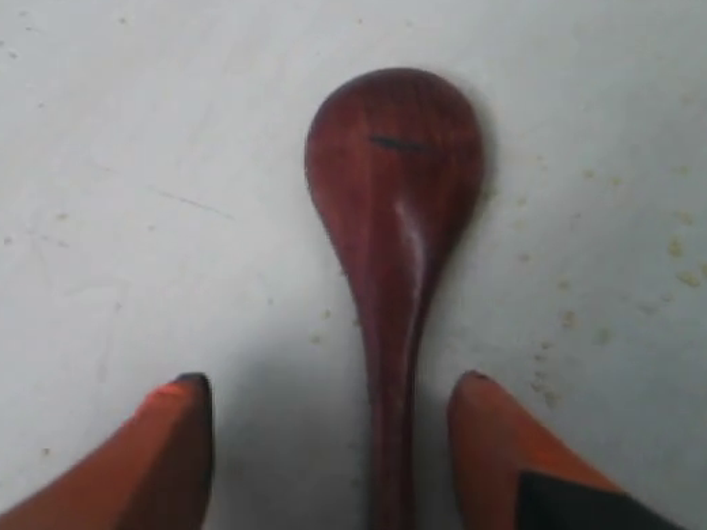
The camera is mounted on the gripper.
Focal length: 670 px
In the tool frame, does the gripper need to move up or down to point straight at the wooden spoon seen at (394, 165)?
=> It's up in the gripper's frame.
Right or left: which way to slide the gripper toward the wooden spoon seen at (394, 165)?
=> Right.
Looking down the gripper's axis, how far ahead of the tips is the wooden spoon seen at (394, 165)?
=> It's 2.3 centimetres.
